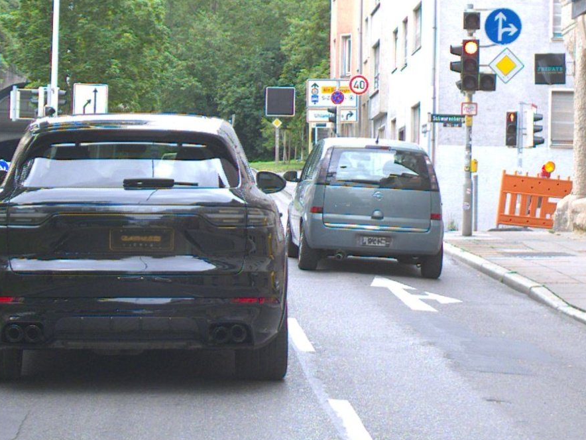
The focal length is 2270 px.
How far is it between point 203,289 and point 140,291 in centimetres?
37

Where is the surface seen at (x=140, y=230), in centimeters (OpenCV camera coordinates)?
(-88, 6, 1313)

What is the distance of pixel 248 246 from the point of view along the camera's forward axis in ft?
43.4

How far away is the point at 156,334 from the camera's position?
13143mm

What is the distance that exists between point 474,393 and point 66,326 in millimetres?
2806

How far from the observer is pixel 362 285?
79.3 ft

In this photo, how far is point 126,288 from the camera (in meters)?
13.1

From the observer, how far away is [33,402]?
43.0 ft

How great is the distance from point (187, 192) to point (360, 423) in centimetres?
180

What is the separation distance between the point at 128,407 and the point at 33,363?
1227mm

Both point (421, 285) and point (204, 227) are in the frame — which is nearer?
point (204, 227)

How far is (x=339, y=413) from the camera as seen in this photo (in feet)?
41.7

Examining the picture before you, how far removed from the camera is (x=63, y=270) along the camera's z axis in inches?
514

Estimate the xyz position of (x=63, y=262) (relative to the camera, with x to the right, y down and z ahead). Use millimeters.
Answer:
(-1321, 242, 13054)

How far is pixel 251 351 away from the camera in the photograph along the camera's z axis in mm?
13349

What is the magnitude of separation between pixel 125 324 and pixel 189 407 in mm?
612

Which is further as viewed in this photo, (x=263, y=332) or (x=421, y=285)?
(x=421, y=285)

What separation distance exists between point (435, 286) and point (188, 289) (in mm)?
11999

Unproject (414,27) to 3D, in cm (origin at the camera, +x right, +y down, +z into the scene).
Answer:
(369, -581, 6902)

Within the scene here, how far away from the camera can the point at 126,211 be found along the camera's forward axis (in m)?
13.2

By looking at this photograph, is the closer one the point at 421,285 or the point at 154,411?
the point at 154,411
